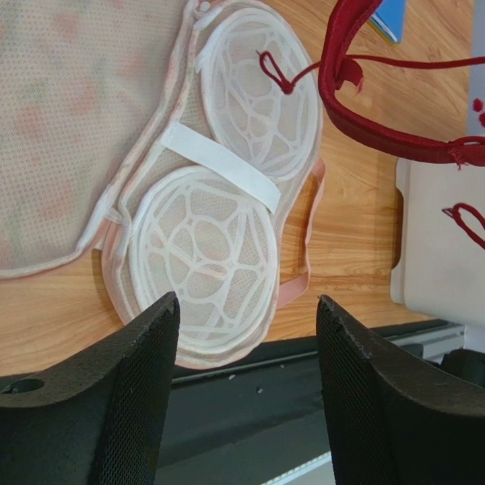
Operator: Along the line the hand is pointing, how far ahead of the fingertips does the strap located at x=181, y=140 lie, in centimetres? Leave out the unit.
Robot: 19.6
Operator: can u tell if the strap located at x=181, y=140 is left or right of gripper
Robot: left
